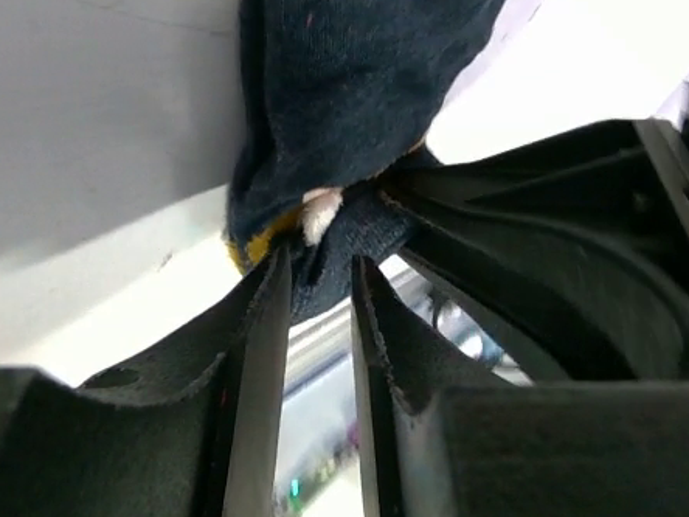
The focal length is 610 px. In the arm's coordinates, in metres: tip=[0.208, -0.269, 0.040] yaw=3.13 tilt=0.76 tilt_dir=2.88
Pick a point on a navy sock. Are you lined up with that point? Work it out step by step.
Navy sock: pixel (376, 2)
Going straight down, the gripper lands at: (257, 198)
Offset right in the image ≈ 0.037 m
Offset up in the image ≈ 0.044 m
Image right, in the arm's axes = (cos(yaw), sin(yaw)) = (cos(3.13), sin(3.13)) = (-1.000, 0.012)
Image up, in the arm's axes = (-sin(yaw), cos(yaw)) = (-0.012, -1.000)
Move = offset right × image right + offset up × image up = 0.037 × (-1.000, 0.012) + 0.044 × (-0.012, -1.000) = (-0.038, -0.044) m
Target = tip + move = (0.208, -0.269) + (-0.038, -0.044) = (0.170, -0.313) m
Distance to move = √((-0.038)² + (-0.044)²) = 0.058 m
Lined up (within 0.02 m)? 0.058 ≥ 0.02, so no
